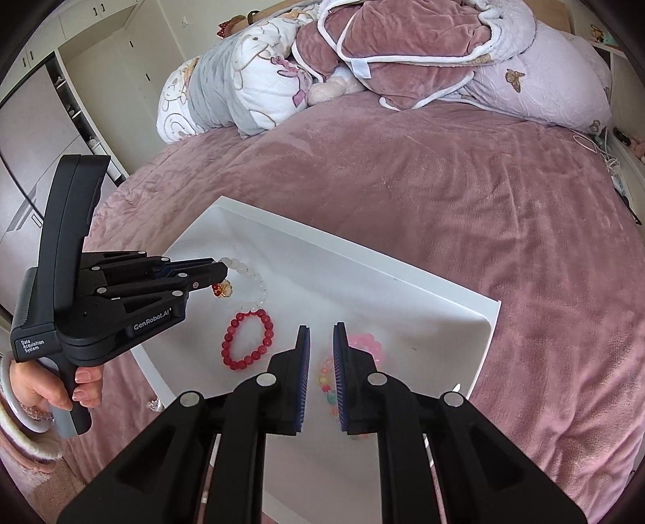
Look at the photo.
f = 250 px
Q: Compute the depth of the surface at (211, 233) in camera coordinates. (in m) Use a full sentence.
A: The depth of the surface at (211, 233) is 0.265 m.
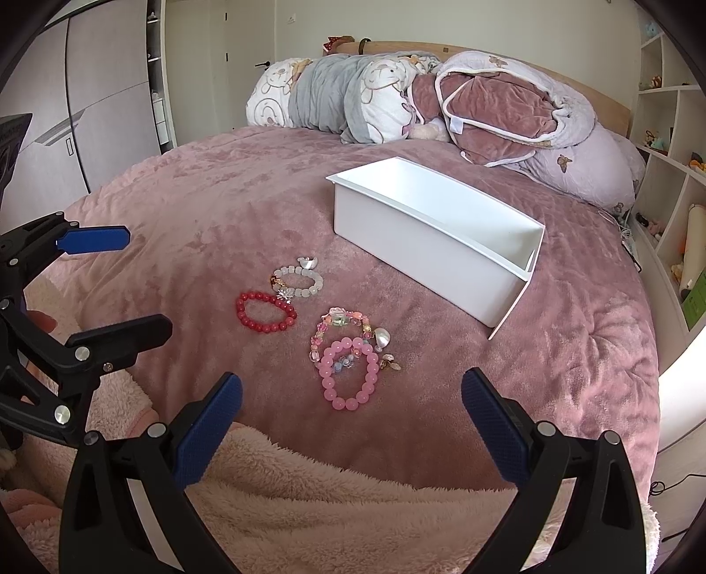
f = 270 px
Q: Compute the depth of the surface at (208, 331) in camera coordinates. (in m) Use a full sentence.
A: The depth of the surface at (208, 331) is 0.275 m.
